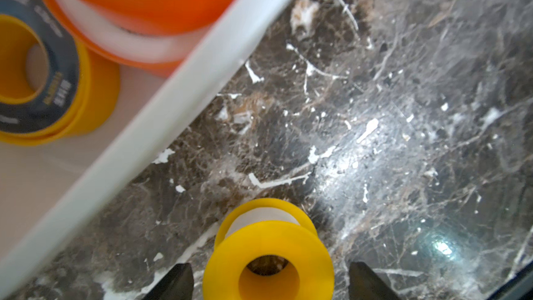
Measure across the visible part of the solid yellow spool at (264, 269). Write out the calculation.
True span ≈ 5.5 cm
Edges: (205, 269), (333, 269)
Span in pixels = 333 - 205 = 128 px
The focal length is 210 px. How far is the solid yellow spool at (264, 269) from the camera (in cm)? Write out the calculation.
Depth = focal length · true span / span in pixels = 210 · 5.5 / 128 = 9.0 cm
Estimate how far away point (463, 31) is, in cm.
10.1
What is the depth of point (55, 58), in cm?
7.6
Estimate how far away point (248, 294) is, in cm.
9.4
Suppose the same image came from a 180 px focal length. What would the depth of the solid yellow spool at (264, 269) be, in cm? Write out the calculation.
Depth = focal length · true span / span in pixels = 180 · 5.5 / 128 = 7.7 cm
